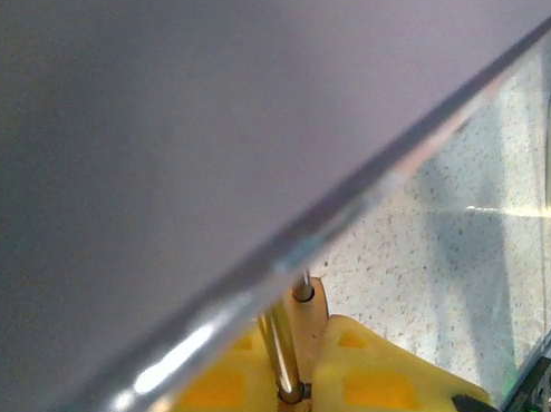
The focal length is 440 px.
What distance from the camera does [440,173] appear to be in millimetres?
231

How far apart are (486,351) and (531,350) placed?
0.410ft

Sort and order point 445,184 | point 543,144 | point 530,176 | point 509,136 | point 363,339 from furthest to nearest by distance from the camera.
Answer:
point 543,144, point 530,176, point 509,136, point 445,184, point 363,339

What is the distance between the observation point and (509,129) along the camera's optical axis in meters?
0.308

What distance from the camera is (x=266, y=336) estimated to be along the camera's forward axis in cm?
8.1

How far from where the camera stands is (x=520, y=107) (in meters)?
0.321

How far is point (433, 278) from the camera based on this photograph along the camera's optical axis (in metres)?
0.235

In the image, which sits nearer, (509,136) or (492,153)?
(492,153)

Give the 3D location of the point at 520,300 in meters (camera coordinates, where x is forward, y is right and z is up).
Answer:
(0.355, 0.203, -0.078)

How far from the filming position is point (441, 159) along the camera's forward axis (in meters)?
0.231

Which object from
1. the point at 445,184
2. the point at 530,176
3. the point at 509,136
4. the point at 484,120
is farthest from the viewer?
the point at 530,176

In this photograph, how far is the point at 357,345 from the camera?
0.257 feet

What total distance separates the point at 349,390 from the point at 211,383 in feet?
0.074

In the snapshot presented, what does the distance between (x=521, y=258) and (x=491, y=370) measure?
0.309ft

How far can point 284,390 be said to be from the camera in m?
0.077

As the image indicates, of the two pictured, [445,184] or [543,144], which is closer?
[445,184]

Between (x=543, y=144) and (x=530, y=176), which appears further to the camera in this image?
(x=543, y=144)

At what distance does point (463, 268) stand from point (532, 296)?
0.548ft

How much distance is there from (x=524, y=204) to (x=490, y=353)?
0.124 meters

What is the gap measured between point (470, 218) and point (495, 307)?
0.291ft

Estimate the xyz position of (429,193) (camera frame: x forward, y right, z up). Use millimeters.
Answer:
(224, 81, 7)

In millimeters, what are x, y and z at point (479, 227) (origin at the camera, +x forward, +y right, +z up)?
(278, 132, -14)

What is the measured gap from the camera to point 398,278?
0.208 meters
